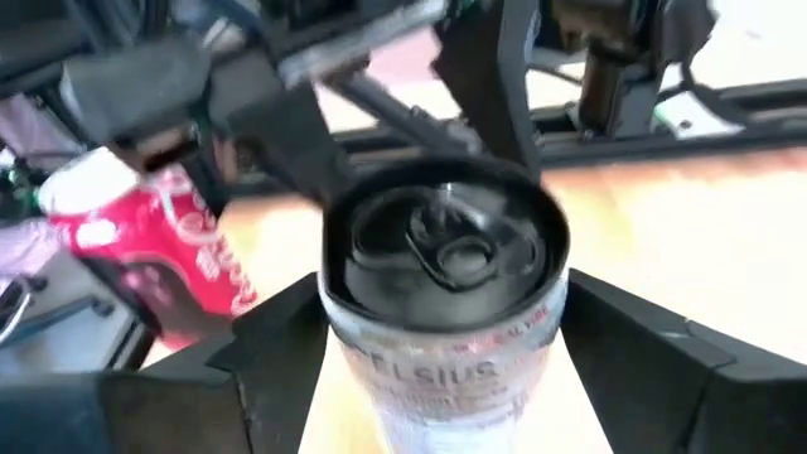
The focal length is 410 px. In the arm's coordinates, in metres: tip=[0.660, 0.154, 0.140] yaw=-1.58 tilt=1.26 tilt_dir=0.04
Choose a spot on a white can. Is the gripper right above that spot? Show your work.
White can: at (440, 314)
Where the gripper would land: (442, 296)
Error right in the picture ~ 0.000 m
Error up in the picture ~ -0.020 m
Picture right, in the arm's axes = (cos(yaw), sin(yaw)) = (cos(-1.58), sin(-1.58)) = (-0.009, -1.000)
Picture up, in the arm's axes = (-sin(yaw), cos(yaw)) = (1.000, -0.009)
Move = error right * picture right + error up * picture up = 0.000 * (-0.009, -1.000) + (-0.020) * (1.000, -0.009) = (-0.020, 0.000) m
Goal = tip + move = (0.660, 0.154) + (-0.020, 0.000) = (0.640, 0.154) m
Length of the move = sqrt((-0.020)**2 + 0.000**2) = 0.02000 m
Lined up (within 0.02 m)? 0.02000 >= 0.02, so no
